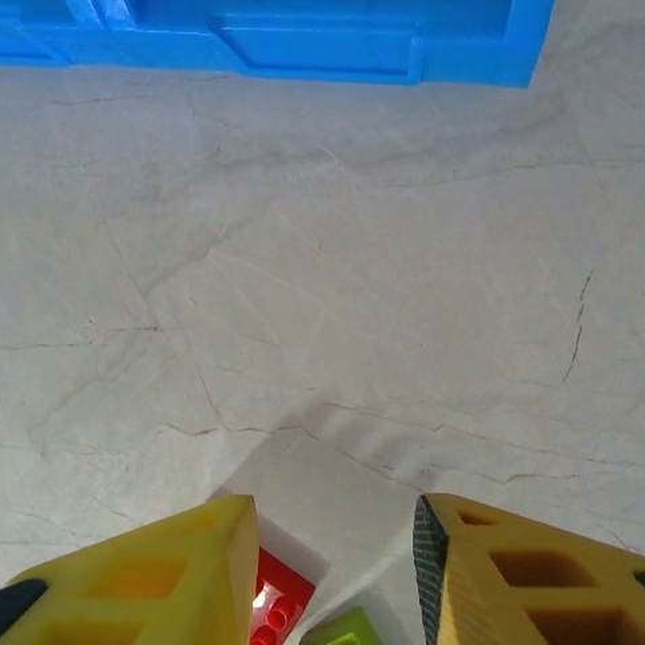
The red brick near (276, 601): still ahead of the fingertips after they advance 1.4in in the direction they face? Yep.
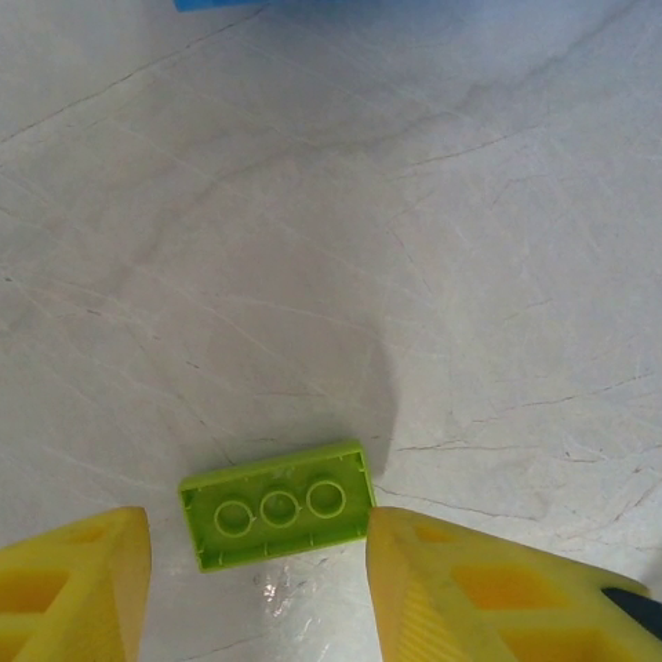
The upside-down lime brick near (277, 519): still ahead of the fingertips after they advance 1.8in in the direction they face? Yep.
